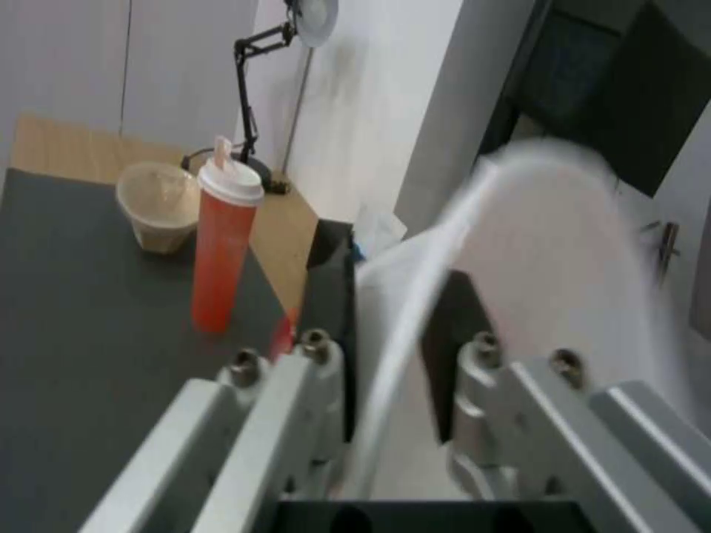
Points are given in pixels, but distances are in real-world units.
The direct distance between the point at [635, 263] and the point at [155, 33] works out to 145.4 cm.
The distance separating the point at [388, 145] and the point at [207, 191] is roughly 49.4 cm.
Of the two, the point at [207, 191] and the point at [388, 145], the farther is the point at [388, 145].
Looking at the point at [626, 312] and the point at [107, 223], what sits nearer the lens is the point at [626, 312].
